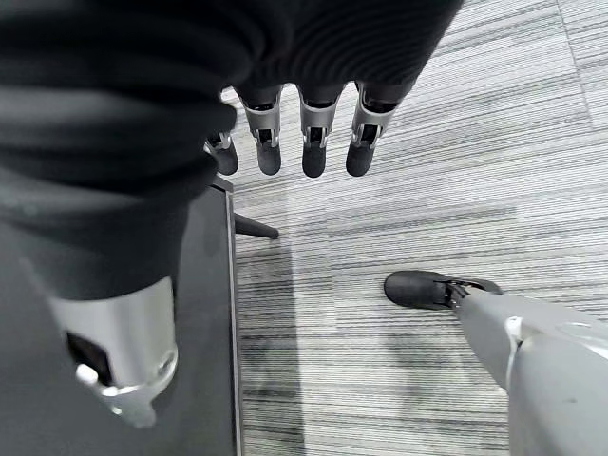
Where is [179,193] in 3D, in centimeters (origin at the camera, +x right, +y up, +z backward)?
(-2.7, 1.2, -7.2)

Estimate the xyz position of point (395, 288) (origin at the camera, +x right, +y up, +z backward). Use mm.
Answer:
(188, -82, -535)

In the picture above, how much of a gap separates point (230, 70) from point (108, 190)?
37 mm

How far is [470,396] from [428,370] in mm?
71

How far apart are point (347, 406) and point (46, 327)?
1.718 feet

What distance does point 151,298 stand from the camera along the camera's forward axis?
77 mm

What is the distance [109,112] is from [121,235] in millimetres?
25

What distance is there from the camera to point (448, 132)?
560 millimetres

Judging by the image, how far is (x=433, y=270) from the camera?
54.1cm

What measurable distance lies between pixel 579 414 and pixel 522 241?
0.437 m

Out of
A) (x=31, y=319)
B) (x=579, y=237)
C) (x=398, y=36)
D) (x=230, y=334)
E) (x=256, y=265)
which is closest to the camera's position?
(x=398, y=36)

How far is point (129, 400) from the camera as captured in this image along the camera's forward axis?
0.085 m

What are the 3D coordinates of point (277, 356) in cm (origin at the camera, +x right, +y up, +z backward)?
(-2.5, -23.9, -62.5)

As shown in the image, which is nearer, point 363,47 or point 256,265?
point 363,47

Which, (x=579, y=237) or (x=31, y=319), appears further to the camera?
(x=579, y=237)

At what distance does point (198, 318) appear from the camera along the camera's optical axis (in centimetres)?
35.9

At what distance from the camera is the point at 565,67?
19.81 inches

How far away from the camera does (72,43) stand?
0.046m

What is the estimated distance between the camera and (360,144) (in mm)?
164

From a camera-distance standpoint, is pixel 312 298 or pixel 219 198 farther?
pixel 312 298

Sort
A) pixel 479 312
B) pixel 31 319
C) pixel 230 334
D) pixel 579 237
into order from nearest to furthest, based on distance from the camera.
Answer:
pixel 31 319, pixel 479 312, pixel 230 334, pixel 579 237

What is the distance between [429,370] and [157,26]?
0.608 metres

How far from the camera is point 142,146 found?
0.060m
